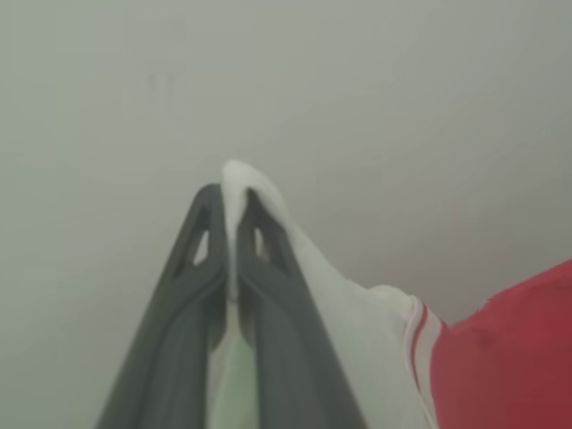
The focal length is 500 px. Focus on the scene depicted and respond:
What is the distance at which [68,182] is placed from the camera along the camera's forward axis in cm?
32.0

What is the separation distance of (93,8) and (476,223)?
1.106 ft

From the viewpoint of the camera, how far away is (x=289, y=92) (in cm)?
33.8

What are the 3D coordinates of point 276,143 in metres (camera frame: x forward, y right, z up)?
(0.350, -0.007, 0.051)

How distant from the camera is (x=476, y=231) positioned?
431mm

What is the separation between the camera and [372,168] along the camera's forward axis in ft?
1.247

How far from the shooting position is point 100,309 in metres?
0.365

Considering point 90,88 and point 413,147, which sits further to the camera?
point 413,147

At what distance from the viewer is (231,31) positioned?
0.311 meters

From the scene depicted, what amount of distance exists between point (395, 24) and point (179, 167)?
180mm

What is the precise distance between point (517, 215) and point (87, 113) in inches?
13.97

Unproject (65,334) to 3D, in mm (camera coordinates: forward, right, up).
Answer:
(365, -163, -88)

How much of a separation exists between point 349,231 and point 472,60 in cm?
15.8

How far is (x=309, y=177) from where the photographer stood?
36.8cm

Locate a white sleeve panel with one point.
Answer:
(372,341)

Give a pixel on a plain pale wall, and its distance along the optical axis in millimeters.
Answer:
(8, 15), 271 millimeters

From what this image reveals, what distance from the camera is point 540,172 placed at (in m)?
0.426

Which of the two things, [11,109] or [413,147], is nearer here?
[11,109]
